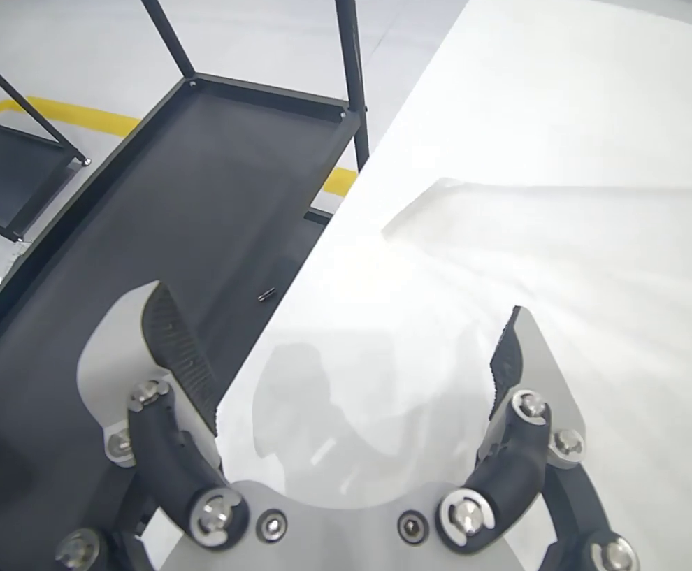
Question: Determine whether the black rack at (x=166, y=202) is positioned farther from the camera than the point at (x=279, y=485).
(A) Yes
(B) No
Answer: A

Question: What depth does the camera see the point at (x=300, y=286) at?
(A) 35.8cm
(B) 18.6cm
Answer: B

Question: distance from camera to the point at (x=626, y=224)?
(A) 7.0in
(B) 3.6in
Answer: A

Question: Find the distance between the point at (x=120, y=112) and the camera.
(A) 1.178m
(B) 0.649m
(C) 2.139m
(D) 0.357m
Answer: A

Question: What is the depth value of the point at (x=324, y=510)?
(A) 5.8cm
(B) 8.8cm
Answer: A

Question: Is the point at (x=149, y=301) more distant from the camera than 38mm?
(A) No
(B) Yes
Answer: B

